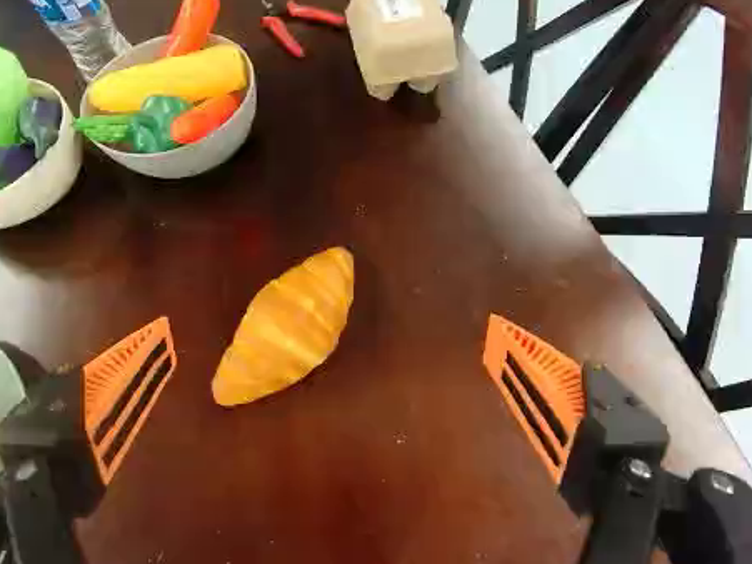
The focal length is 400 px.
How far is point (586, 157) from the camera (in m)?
0.513
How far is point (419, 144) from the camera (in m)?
0.397
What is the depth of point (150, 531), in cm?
26.2
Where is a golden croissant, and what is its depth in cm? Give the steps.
Location: (292, 322)
Edge pixels: (216, 400), (352, 264)
Size in the image = √((352 - 216)² + (400 - 264)²) = 192 px
Real size ≈ 13.6 cm
Depth = focal length × real size / size in the image = 400 × 13.6 / 192 = 28.3 cm
